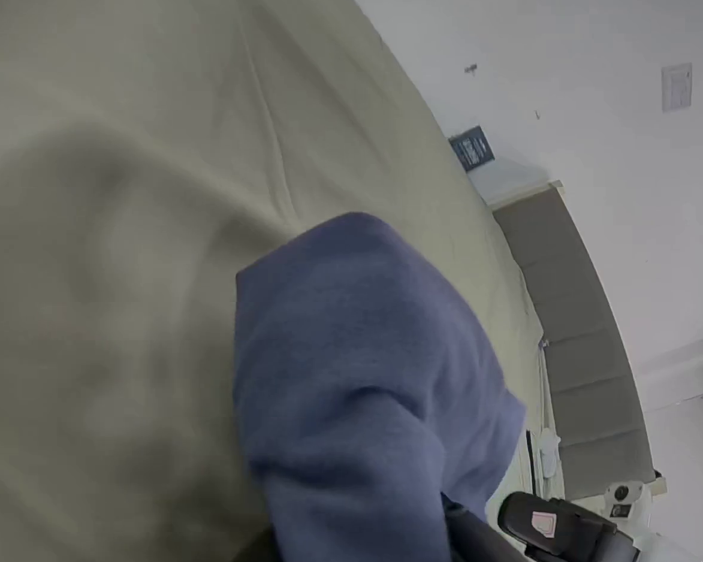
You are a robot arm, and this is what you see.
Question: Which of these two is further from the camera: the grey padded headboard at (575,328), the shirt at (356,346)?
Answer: grey padded headboard

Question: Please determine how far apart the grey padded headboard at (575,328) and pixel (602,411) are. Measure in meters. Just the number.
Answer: 0.283

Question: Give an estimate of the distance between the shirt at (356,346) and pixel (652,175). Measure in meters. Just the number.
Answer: 1.858

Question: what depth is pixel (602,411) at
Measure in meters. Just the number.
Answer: 0.746

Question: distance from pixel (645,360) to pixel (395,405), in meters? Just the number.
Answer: 3.238

